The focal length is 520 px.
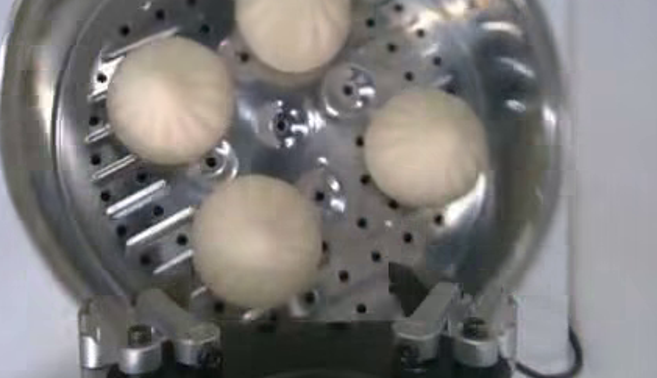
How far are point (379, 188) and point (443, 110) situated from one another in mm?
61

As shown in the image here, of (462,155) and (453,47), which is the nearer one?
(462,155)

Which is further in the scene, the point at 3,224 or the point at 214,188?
the point at 3,224

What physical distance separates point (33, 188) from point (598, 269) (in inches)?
19.67

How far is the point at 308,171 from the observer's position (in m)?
0.329

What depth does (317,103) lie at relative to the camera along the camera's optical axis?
336 millimetres

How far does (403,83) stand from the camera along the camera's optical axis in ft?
1.152

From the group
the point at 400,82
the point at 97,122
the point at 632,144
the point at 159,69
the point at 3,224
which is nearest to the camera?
the point at 159,69

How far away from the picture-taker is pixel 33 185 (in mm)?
240

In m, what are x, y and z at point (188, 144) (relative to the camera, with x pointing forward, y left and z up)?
(0.288, 0.081, 0.025)

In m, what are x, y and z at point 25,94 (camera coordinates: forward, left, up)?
(0.250, 0.157, 0.049)

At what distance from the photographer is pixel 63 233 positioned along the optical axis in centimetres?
26.6

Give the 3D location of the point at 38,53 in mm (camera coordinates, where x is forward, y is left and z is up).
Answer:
(262, 157, 73)

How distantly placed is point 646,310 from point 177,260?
17.98 inches

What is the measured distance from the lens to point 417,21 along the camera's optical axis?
362 mm

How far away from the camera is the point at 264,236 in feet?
0.890

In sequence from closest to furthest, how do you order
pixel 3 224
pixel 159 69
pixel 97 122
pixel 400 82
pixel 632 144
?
pixel 159 69 → pixel 97 122 → pixel 400 82 → pixel 3 224 → pixel 632 144

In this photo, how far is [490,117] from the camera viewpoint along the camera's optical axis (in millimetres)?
330

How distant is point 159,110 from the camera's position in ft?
0.905

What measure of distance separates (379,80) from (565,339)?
0.320 meters

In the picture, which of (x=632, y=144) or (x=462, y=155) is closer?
(x=462, y=155)

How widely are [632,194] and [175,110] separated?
475mm

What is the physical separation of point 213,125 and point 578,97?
0.417 m
